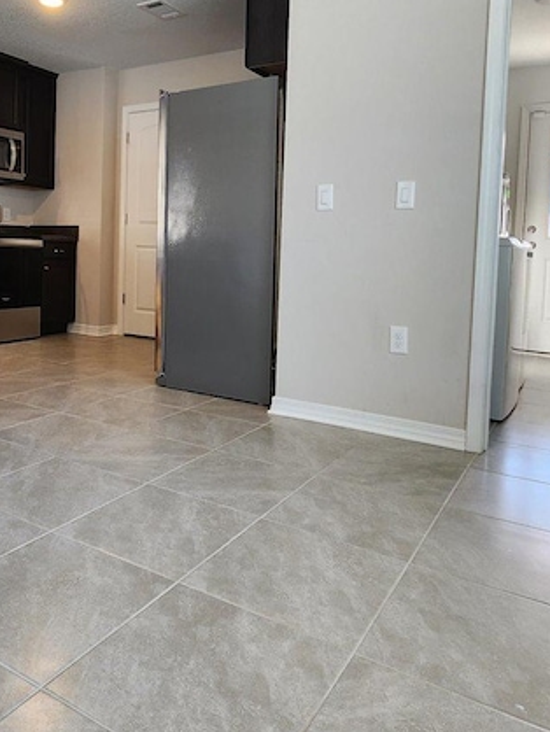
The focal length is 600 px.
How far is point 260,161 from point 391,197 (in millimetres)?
701

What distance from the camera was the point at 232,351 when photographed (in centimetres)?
322

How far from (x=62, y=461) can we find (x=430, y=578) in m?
1.30

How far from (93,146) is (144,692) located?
4860 mm

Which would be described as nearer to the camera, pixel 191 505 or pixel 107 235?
pixel 191 505

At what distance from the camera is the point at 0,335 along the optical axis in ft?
15.1

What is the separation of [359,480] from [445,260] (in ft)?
3.29

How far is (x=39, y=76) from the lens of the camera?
192 inches

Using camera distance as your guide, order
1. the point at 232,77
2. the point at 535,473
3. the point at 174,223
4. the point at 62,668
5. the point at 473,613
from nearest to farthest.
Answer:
1. the point at 62,668
2. the point at 473,613
3. the point at 535,473
4. the point at 174,223
5. the point at 232,77

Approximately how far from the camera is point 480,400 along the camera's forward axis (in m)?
2.62

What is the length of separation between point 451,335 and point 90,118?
3.96 metres

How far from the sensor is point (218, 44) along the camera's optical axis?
4432 mm

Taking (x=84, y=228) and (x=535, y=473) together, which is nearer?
(x=535, y=473)

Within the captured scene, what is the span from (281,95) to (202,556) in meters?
2.20

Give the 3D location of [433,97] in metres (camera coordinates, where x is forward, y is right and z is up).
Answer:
(2.49, 0.65, 1.14)

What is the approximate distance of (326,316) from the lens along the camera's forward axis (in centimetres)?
285

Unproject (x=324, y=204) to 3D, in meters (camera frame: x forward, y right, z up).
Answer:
(2.76, 0.22, 0.77)

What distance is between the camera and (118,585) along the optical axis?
1.45m

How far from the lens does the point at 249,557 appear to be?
1.64 metres

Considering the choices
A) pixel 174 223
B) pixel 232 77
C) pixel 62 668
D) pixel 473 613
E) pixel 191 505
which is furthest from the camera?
pixel 232 77

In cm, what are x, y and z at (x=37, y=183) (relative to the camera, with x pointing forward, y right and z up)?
(509, -218, 169)

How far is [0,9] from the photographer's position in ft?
11.6

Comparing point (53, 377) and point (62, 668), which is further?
point (53, 377)
